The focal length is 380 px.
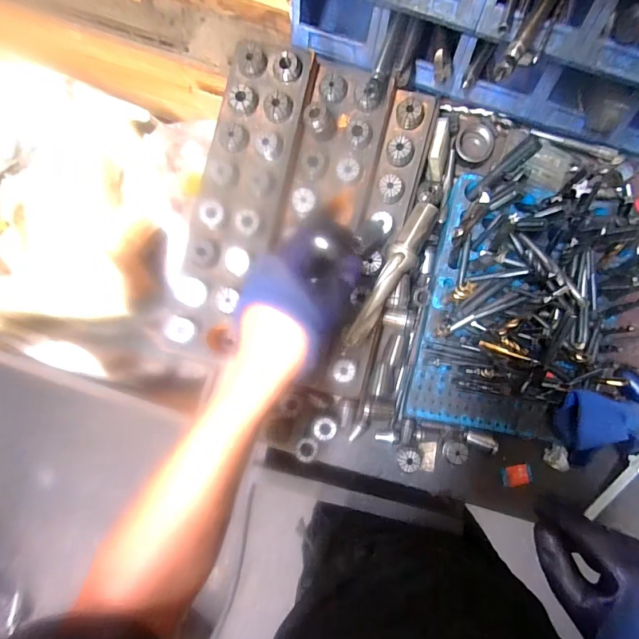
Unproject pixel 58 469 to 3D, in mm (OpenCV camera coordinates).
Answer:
(-931, 554, 1405)

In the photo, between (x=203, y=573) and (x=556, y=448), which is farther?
(x=556, y=448)

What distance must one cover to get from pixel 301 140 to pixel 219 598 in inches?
53.47

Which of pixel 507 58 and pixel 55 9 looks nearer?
pixel 507 58

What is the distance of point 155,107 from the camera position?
0.805 metres

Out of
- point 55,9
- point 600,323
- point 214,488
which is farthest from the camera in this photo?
point 55,9

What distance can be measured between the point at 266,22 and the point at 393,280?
18.26 inches

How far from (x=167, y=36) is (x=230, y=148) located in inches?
12.89

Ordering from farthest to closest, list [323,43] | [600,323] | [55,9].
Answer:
1. [55,9]
2. [323,43]
3. [600,323]

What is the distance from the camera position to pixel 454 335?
0.447 metres

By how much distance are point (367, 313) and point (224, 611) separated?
1.269 metres

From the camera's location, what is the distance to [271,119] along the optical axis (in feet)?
1.505

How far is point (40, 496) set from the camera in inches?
54.15

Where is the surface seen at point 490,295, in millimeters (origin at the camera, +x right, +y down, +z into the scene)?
(204, -25, 432)

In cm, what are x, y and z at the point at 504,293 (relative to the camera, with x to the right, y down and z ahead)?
(21.8, -2.8, 42.6)

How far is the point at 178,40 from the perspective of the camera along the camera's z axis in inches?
25.56

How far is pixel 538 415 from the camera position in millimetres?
443

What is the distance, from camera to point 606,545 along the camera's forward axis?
28.0 centimetres

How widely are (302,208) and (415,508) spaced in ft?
1.446

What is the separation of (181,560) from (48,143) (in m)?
1.034

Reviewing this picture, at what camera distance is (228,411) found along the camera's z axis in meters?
0.303

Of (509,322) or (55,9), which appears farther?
(55,9)

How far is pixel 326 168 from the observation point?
46.2 cm
